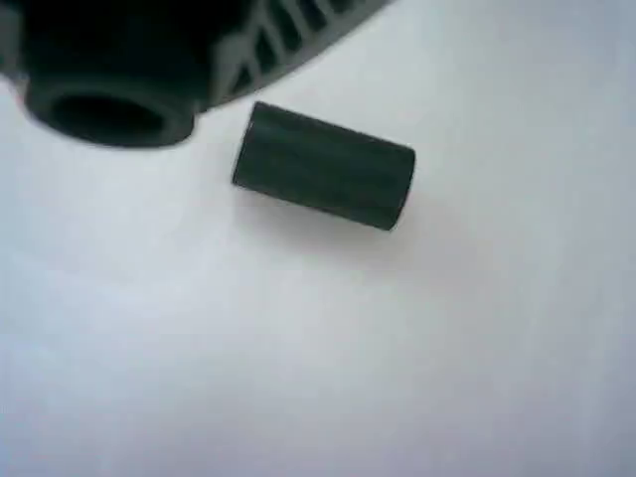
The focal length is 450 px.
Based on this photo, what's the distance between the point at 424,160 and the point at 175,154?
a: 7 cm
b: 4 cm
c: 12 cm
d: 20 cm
c
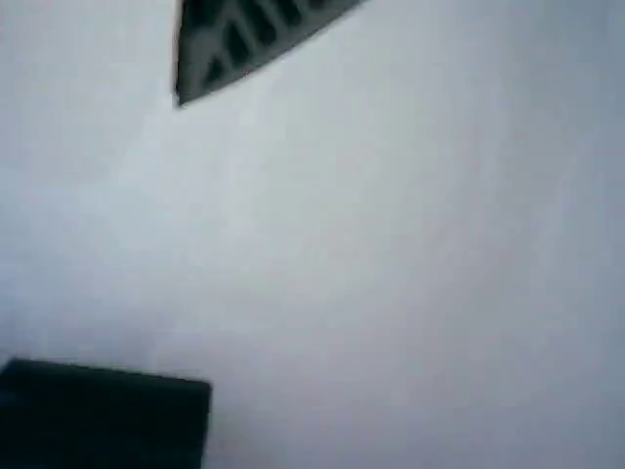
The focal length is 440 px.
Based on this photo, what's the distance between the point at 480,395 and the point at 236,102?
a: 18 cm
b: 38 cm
a
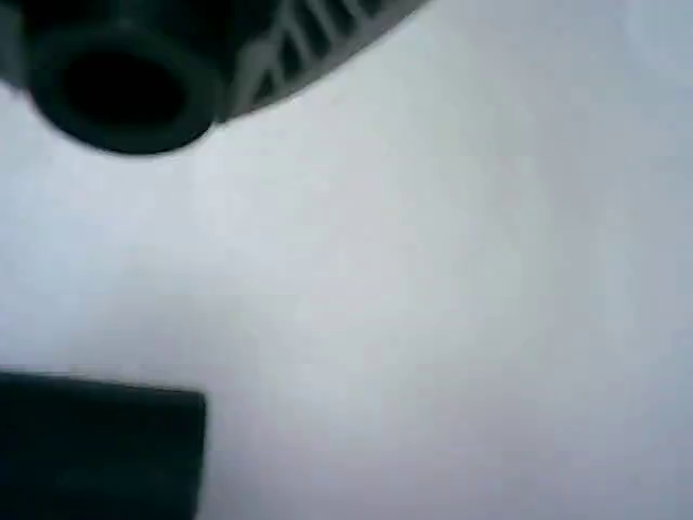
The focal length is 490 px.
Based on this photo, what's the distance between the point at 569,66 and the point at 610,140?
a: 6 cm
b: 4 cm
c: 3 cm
c
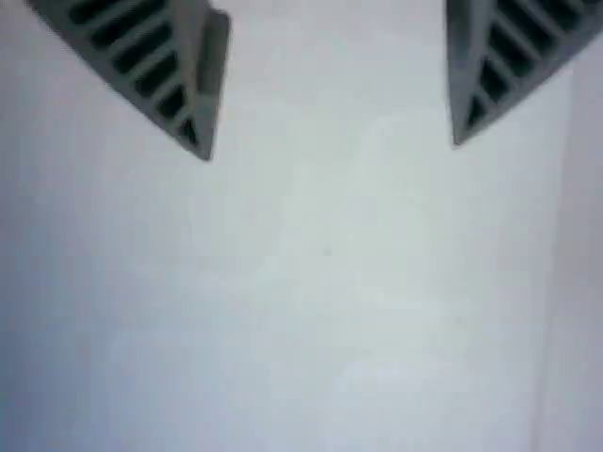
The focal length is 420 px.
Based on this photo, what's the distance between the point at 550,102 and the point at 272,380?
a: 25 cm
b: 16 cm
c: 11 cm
a
